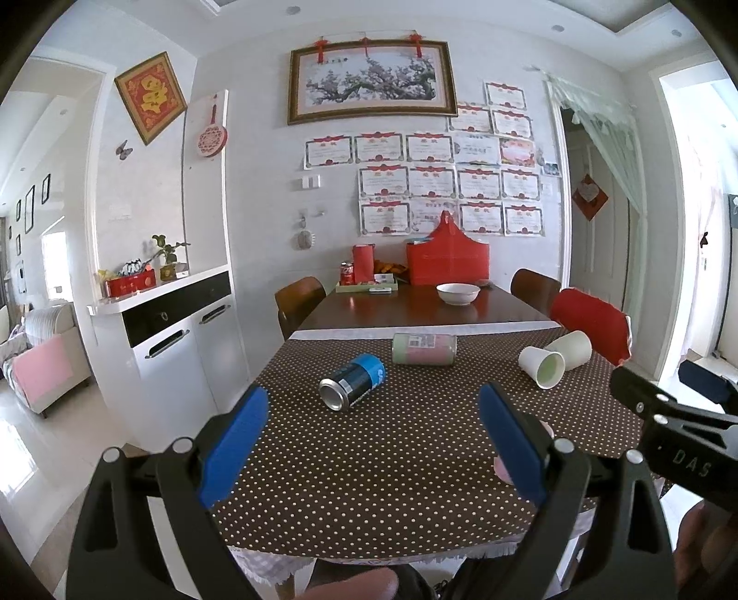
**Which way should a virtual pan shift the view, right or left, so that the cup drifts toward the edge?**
left

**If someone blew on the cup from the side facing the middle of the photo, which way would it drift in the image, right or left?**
right

